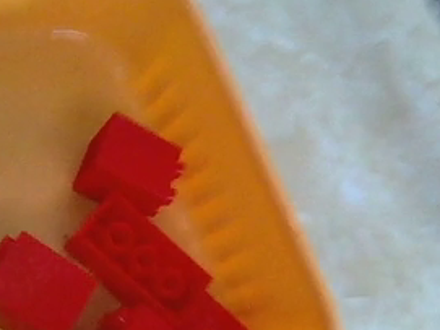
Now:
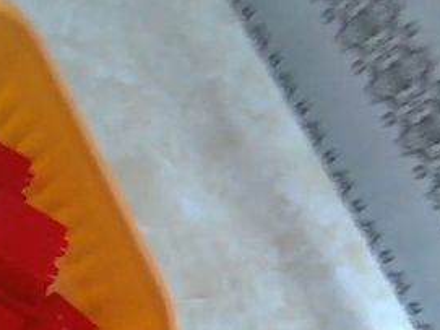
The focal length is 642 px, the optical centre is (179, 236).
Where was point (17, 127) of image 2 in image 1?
[168, 105]
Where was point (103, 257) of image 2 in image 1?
[258, 255]
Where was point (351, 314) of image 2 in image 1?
out of view
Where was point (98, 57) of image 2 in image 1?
[253, 21]
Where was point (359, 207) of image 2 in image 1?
out of view
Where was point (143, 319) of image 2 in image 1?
[302, 329]
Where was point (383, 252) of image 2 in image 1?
out of view
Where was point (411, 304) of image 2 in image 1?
out of view
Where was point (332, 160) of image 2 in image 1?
out of view
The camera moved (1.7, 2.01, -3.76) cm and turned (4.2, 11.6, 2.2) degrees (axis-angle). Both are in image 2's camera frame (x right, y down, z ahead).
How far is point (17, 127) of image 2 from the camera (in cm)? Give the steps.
In image 1: (168, 105)
Lens distortion: small
With the camera's turn undone = (168, 105) rotated by (-4.2, -11.6, -2.2) degrees = (32, 154)
Parallax in y = 154 − 127 = 27 px
Pixels from centre = 154 − 236 = -82 px
Depth = (focal length × move down − pixels from centre × move ahead) ÷ parallax = (642 × 2.01 − (-82) × (-3.76)) ÷ 27 = (1290.42 − 308.32) ÷ 27 = 982.1 ÷ 27 = 36.4 cm
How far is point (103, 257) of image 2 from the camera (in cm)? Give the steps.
In image 1: (258, 255)
Lens distortion: small
With the camera's turn undone = (258, 255) rotated by (-4.2, -11.6, -2.2) degrees = (129, 302)
Parallax in y = 302 − 257 = 45 px
Pixels from centre = 302 − 236 = 66 px
Depth = (focal length × move down − pixels from centre × move ahead) ÷ parallax = (642 × 2.01 − 66 × (-3.76)) ÷ 45 = (1290.42 − (-248.16)) ÷ 45 = 1538.58 ÷ 45 = 34.2 cm
